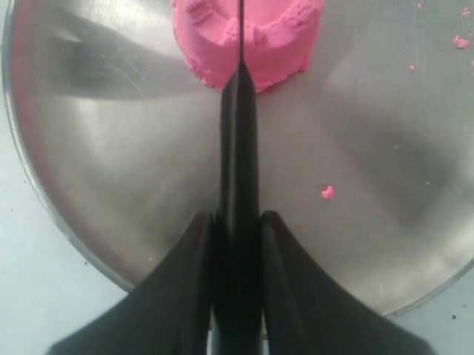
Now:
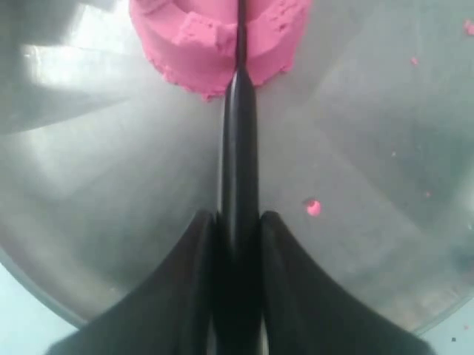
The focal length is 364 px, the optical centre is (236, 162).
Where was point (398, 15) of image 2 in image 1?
[396, 31]
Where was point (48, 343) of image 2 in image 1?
[95, 307]
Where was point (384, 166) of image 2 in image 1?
[389, 156]
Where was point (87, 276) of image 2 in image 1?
[133, 246]
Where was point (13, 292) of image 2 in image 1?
[68, 261]
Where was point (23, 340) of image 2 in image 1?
[73, 305]
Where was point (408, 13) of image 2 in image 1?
[404, 30]
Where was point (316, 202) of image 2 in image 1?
[329, 187]
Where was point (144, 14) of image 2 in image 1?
[192, 23]
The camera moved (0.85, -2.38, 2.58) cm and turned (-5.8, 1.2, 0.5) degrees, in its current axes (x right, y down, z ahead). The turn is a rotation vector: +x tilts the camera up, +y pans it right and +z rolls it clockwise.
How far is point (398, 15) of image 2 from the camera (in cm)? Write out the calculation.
In image 1: (396, 31)
Lens distortion: small
Without the rotation = (396, 31) rotated by (5.8, -1.2, -0.5) degrees = (392, -12)
Parallax in y = -12 - 15 = -27 px
Pixels from centre = -12 - 162 = -174 px
Depth = (focal length * move down - pixels from centre * move ahead) / parallax = (364 * (-2.38) - (-174) * 2.58) / (-27) = (-866.32 - (-448.92)) / (-27) = -417.4 / (-27) = 15.5 cm
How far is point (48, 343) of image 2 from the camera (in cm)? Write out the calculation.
In image 1: (95, 307)
Lens distortion: small
Without the rotation = (95, 307) rotated by (5.8, -1.2, -0.5) degrees = (92, 268)
Parallax in y = 268 - 343 = -75 px
Pixels from centre = 268 - 162 = 106 px
Depth = (focal length * move down - pixels from centre * move ahead) / parallax = (364 * (-2.38) - 106 * 2.58) / (-75) = (-866.32 - 273.48) / (-75) = -1139.8 / (-75) = 15.2 cm
